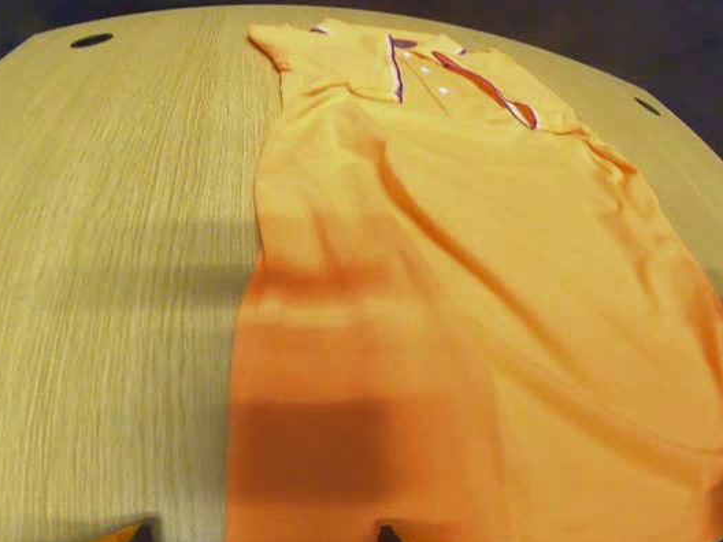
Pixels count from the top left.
Euclidean distance the wooden table at (4, 308) to the orange polo shirt at (470, 308): 22.0 centimeters.
the wooden table at (4, 308) distance to camera: 15.4 centimeters.
Distance (the spot at (39, 151), the spot at (301, 344)): 25.1 centimeters.
depth of the orange polo shirt at (470, 308): 20.2 centimeters.
the spot at (407, 248) distance to camera: 21.9 centimeters.
nearest to cam (the spot at (66, 260)|the spot at (519, 472)): The spot at (519, 472).
more distant: the spot at (301, 344) or the spot at (211, 62): The spot at (211, 62).
closer to viewer the spot at (256, 513) vs the spot at (39, 151): The spot at (256, 513).
